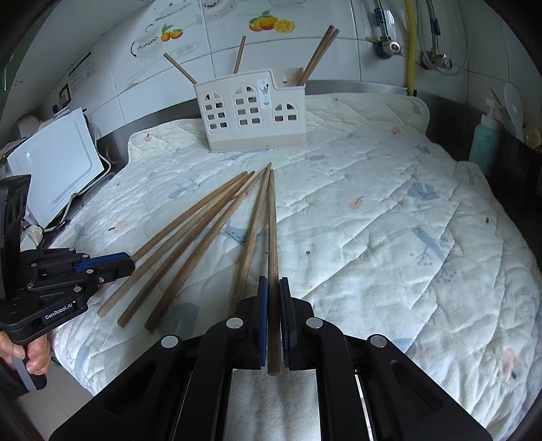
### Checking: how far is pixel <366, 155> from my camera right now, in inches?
11.1 in

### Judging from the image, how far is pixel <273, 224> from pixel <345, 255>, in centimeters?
6.6 cm

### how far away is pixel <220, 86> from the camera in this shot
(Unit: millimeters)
281 mm

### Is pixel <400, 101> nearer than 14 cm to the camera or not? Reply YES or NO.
NO

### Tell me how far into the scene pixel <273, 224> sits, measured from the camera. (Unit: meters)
0.180 m

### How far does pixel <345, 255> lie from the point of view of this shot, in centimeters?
15.0 cm

